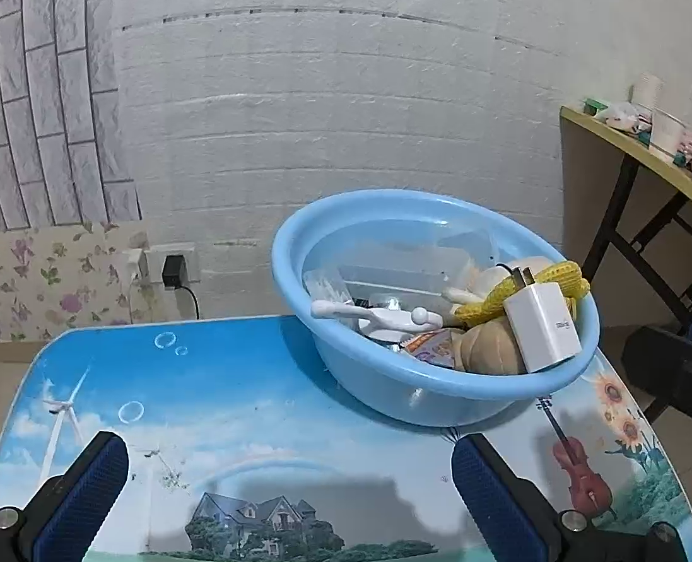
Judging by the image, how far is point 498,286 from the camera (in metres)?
0.230

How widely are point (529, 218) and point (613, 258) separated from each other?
0.415 meters

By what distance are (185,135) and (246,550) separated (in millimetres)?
677

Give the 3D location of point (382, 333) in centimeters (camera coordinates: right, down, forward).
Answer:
(2.3, 3.3, 24.3)

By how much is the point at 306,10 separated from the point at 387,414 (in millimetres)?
635

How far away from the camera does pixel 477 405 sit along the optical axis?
218mm

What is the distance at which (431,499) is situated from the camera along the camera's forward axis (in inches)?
8.67

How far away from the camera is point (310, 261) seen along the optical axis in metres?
0.311

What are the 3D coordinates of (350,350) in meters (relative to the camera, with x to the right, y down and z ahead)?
(0.003, 0.035, 0.195)

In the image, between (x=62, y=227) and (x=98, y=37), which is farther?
(x=62, y=227)

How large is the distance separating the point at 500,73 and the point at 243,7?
0.493 metres

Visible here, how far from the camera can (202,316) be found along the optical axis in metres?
0.897

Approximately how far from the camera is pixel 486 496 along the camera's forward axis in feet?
0.275

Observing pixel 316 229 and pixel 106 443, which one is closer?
pixel 106 443

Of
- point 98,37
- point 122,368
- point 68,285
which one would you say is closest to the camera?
point 122,368

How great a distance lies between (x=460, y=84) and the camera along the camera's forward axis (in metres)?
0.664

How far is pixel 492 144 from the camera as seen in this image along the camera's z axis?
74.7 cm

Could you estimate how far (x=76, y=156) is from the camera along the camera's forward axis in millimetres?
607

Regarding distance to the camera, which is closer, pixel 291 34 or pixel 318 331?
pixel 318 331

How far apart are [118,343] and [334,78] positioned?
567 millimetres

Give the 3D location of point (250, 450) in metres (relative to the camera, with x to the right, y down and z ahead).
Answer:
(-0.063, 0.115, 0.238)

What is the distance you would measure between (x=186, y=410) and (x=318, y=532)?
5.27 inches

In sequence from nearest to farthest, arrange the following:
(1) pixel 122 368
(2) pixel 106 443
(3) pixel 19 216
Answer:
1. (2) pixel 106 443
2. (1) pixel 122 368
3. (3) pixel 19 216
